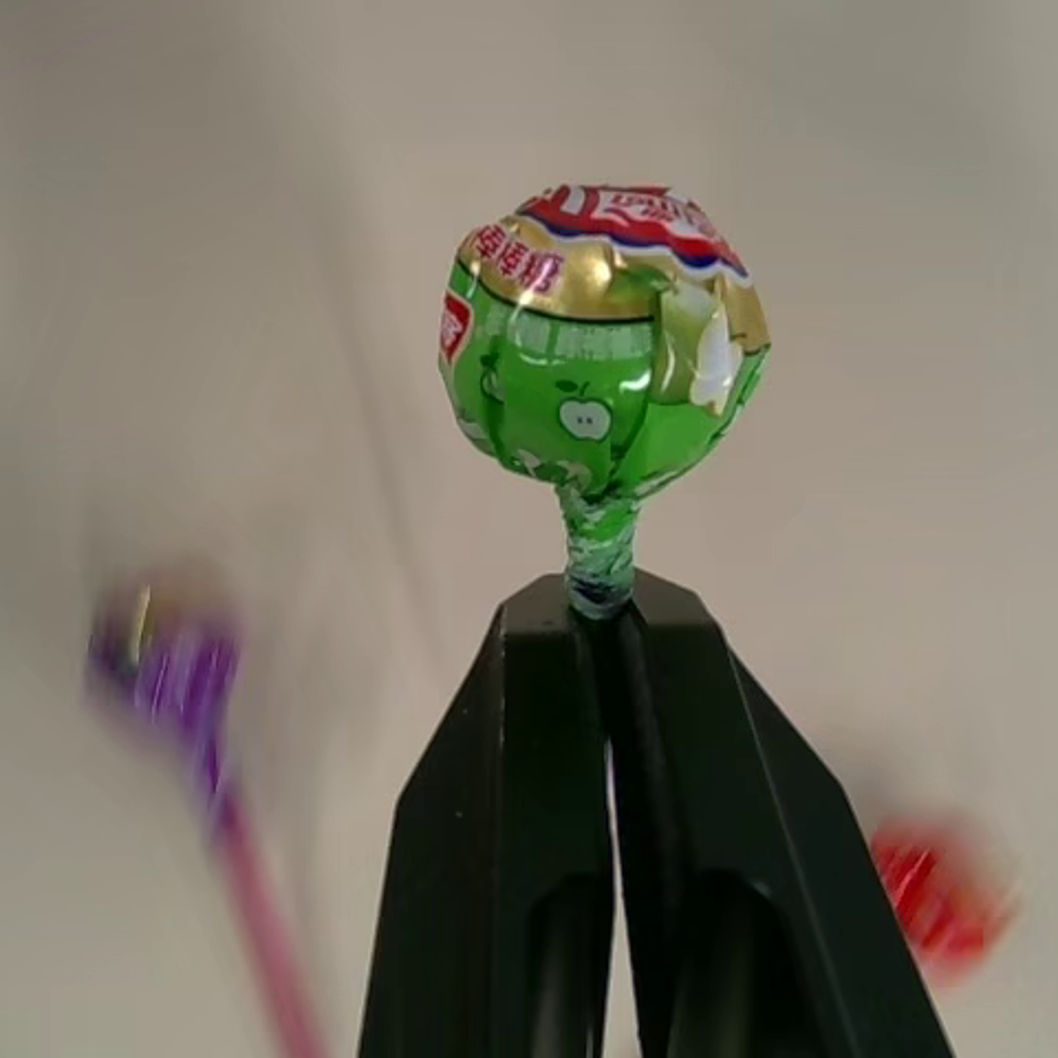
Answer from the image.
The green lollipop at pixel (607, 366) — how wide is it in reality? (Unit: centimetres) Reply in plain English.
The green lollipop at pixel (607, 366) is approximately 2.8 centimetres in width.

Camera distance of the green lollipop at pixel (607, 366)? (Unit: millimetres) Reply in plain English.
The green lollipop at pixel (607, 366) has a depth from the camera of 72 millimetres.

